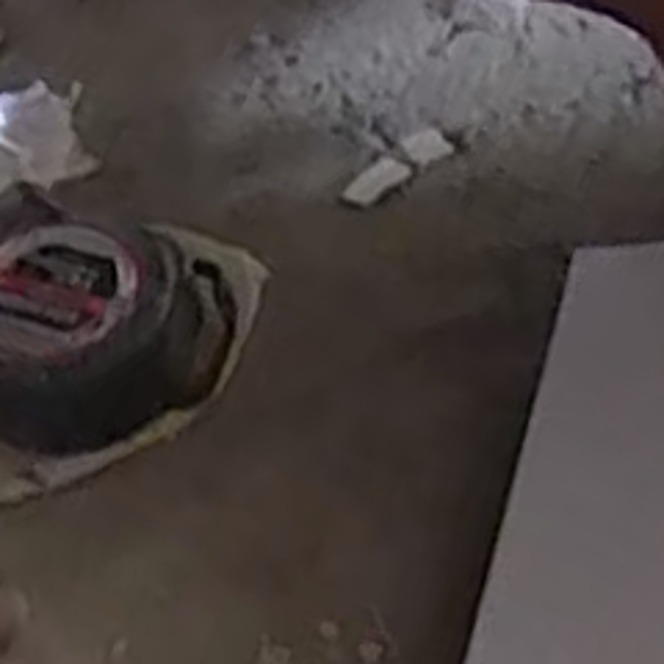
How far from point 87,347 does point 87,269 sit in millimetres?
33

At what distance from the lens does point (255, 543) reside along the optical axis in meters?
0.496

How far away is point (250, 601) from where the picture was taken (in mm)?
485

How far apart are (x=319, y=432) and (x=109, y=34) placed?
23.0 cm

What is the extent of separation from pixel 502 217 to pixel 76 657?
21.5 cm

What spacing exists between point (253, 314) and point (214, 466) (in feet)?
0.190

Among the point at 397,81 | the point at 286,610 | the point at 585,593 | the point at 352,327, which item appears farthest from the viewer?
the point at 397,81

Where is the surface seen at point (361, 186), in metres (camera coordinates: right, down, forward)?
(0.011, -0.053, 0.590)

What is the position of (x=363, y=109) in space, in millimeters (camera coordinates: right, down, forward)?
(12, -86, 623)

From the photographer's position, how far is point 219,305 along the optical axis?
21.00 inches

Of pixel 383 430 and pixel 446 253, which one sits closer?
pixel 383 430

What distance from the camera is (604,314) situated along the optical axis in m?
0.482

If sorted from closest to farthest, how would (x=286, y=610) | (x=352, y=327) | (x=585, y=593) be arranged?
1. (x=585, y=593)
2. (x=286, y=610)
3. (x=352, y=327)

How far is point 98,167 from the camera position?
0.602m

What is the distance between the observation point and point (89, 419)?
51.5 centimetres

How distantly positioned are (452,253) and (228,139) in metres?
0.102

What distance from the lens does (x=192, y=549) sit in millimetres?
498

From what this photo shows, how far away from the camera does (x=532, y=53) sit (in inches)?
24.98

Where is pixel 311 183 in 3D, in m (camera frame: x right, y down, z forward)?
(-0.007, -0.054, 0.594)

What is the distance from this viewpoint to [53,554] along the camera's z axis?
19.46 inches

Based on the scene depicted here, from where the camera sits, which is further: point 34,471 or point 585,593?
point 34,471

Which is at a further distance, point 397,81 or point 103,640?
point 397,81

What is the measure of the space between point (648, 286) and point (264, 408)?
5.24 inches
